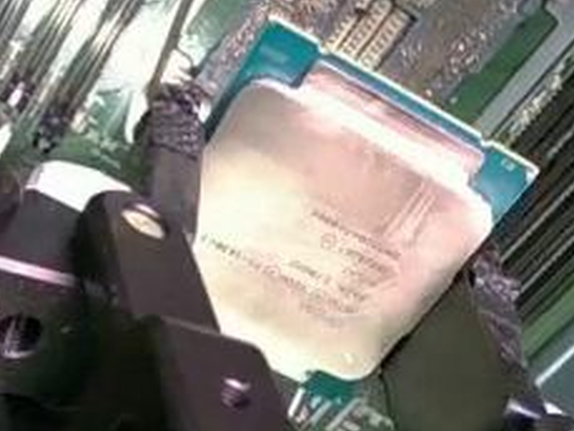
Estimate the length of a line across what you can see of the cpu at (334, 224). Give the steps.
Physical size: about 4.2 cm
Endpoints: (202, 145), (443, 290)
Apparent size = sqrt((443 - 202)^2 + (290 - 145)^2) = 281 px
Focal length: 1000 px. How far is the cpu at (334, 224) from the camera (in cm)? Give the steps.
Distance = focal length * physical size / apparent size = 1000 * 4.2 / 281 = 14.9 cm
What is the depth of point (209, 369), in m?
0.09
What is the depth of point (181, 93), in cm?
14.4
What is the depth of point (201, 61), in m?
0.22
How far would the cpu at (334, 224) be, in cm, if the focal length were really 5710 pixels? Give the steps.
Distance = focal length * physical size / apparent size = 5710 * 4.2 / 281 = 85.3 cm
